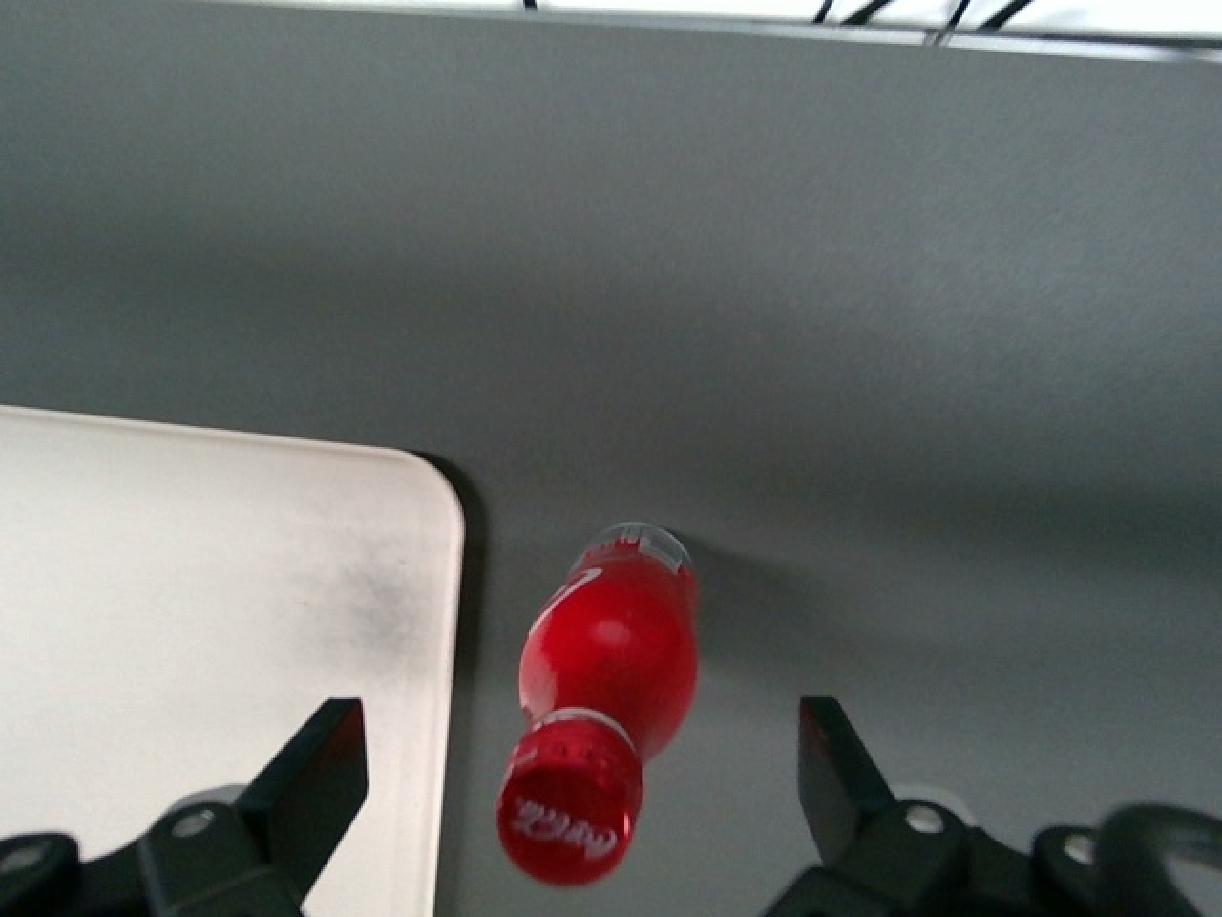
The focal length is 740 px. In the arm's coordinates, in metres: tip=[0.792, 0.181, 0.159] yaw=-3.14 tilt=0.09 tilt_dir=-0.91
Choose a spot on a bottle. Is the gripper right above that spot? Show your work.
Bottle: pixel (608, 654)
Spot straight below the gripper: (573, 712)
Gap right in the picture ~ 0.005 m
Gap up in the picture ~ 0.002 m
Picture right, in the arm's axes = (cos(yaw), sin(yaw)) = (cos(-3.14), sin(-3.14)) = (-1.000, -0.002)
Picture up, in the arm's axes = (-sin(yaw), cos(yaw)) = (0.002, -1.000)
Move = gap right * picture right + gap up * picture up = 0.005 * (-1.000, -0.002) + 0.002 * (0.002, -1.000) = (-0.005, -0.002) m
Target = tip + move = (0.792, 0.181) + (-0.005, -0.002) = (0.787, 0.179) m
Length of the move = sqrt((-0.005)**2 + (-0.002)**2) = 0.005 m
Lined up (within 0.02 m)? 0.005 < 0.02, so yes
